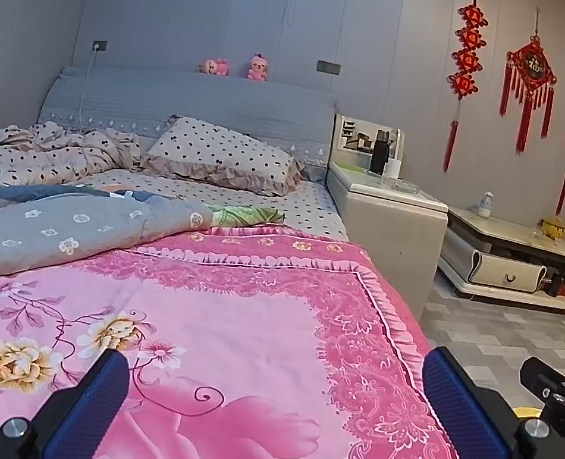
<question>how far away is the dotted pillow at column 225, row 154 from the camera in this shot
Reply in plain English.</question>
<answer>It's about 180.9 centimeters away.</answer>
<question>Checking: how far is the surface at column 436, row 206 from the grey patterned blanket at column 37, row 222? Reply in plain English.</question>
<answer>It comes to 143.2 centimeters.</answer>
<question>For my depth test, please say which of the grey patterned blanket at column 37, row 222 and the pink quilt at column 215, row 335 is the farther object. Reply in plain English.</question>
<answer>The grey patterned blanket is further.</answer>
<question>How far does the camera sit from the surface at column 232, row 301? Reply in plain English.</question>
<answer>Roughly 61.1 centimeters.</answer>
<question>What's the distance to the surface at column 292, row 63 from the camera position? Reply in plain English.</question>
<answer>Looks like 234.2 centimeters.</answer>
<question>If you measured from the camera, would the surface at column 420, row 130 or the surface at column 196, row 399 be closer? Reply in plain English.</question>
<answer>Looks like the surface at column 196, row 399.</answer>
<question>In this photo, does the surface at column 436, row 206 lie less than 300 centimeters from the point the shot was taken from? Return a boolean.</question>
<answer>true</answer>
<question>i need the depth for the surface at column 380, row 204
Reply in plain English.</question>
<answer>Around 141.8 centimeters.</answer>
